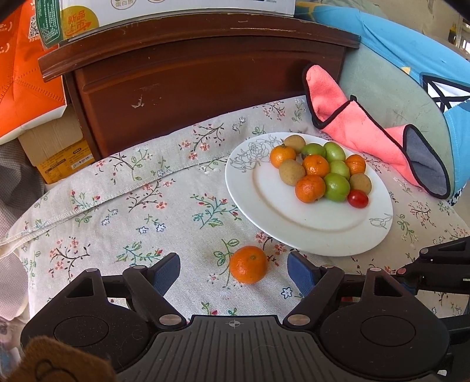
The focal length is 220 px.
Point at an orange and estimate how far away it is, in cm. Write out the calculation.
Location: (248, 263)
Edges: (229, 264), (267, 264)
Size in the image = 267 - 229 = 38 px
Actual size ≈ 2.9 cm
Depth = focal length · actual size / size in the image = 220 · 2.9 / 38 = 16.8 cm
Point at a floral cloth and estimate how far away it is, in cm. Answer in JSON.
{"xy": [157, 198], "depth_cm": 22.8}
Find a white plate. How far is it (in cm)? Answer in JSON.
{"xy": [323, 227], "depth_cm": 20.2}
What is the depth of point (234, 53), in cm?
22.6
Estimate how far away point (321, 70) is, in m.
0.284
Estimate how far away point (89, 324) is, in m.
0.048
